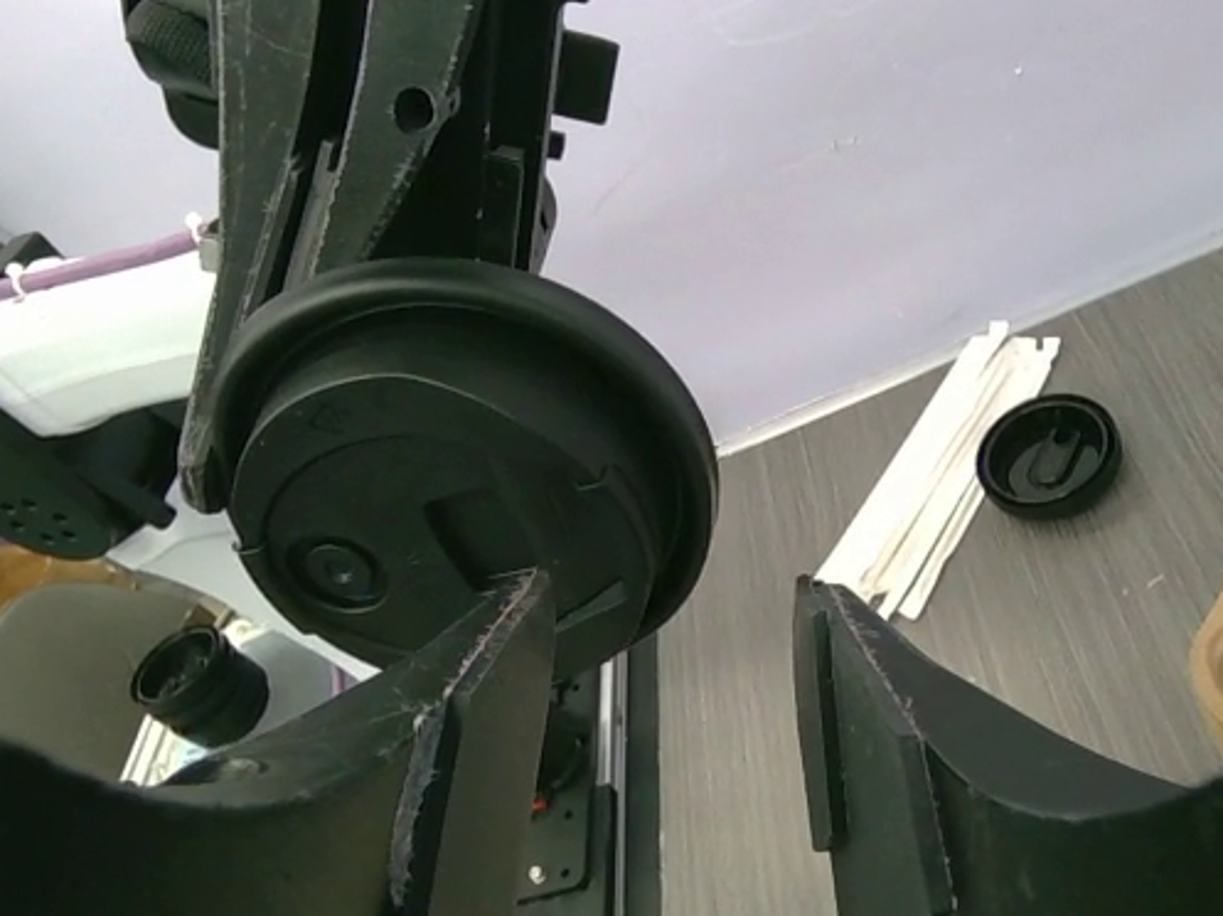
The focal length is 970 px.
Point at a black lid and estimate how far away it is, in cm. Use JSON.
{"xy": [1051, 454], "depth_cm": 63.2}
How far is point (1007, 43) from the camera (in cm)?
64.2
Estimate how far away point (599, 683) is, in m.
0.72
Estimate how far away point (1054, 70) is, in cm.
65.4
